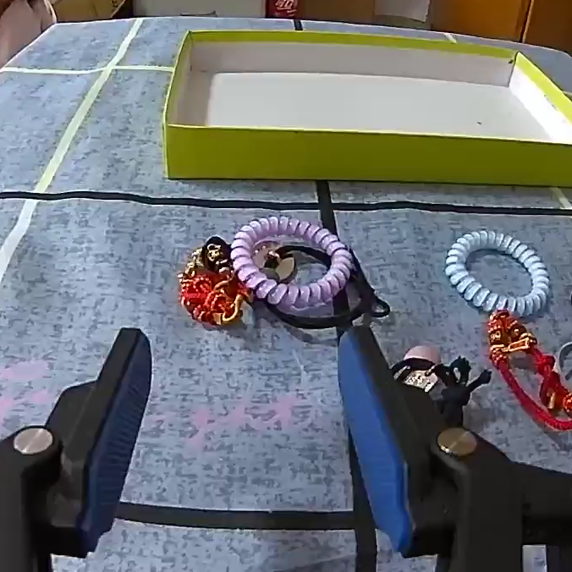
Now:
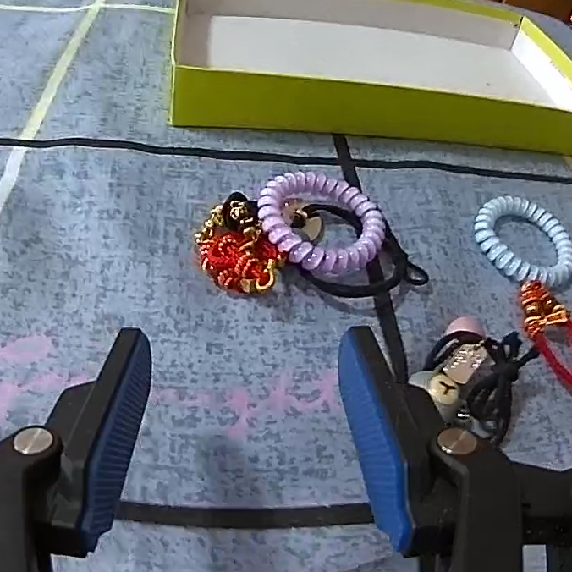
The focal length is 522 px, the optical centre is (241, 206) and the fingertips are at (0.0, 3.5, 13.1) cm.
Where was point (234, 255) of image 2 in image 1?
[205, 292]
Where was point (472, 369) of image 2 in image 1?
[425, 392]
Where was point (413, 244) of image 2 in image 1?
[381, 280]
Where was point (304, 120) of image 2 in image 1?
[290, 169]
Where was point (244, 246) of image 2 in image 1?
[219, 284]
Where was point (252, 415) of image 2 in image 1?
[209, 430]
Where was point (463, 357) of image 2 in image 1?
[415, 382]
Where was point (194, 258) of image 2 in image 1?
[176, 295]
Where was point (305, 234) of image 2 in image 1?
[275, 273]
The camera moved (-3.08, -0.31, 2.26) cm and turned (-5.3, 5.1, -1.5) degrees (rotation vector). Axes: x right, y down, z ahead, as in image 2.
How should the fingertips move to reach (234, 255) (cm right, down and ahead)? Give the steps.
In image 1: (205, 292)
Lens distortion: small
With the camera's turn undone = (205, 292) rotated by (5.3, -5.1, 1.5) degrees = (157, 242)
Shift in x = 157 - 234 = -77 px
Pixels from centre = 157 - 241 = -84 px
Depth = (focal length * move right - pixels from centre * move ahead) / shift = (522 * (-3.08) - (-84) * 2.26) / (-77) = (-1607.76 - (-189.84)) / (-77) = -1417.92 / (-77) = 18.4 cm
Right of the camera = (x - centre x) * depth / focal length = (234 - 241) * 18.4 / 522 = -0.2 cm
Down from the camera = (y - centre y) * depth / focal length = (255 - 206) * 18.4 / 522 = 1.7 cm
Offset = (right, down, depth) - fingertips = (-0.2, 1.7, 18.4) - (0.0, 3.5, 13.1) = (-0.2, -1.8, 5.3) cm
Is that point where the fingertips would close? no
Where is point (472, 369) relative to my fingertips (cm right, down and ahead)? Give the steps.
In image 1: (425, 392)
Lens distortion: too large to triangulate
Estimated depth ≈ 15.7 cm
Right of the camera ≈ 7.8 cm
Down from the camera ≈ 5.5 cm
Offset = (right, down, depth) - fingertips = (7.8, 5.5, 15.7) - (0.0, 3.5, 13.1) = (7.8, 2.0, 2.6) cm
Is that point where the fingertips would close? no
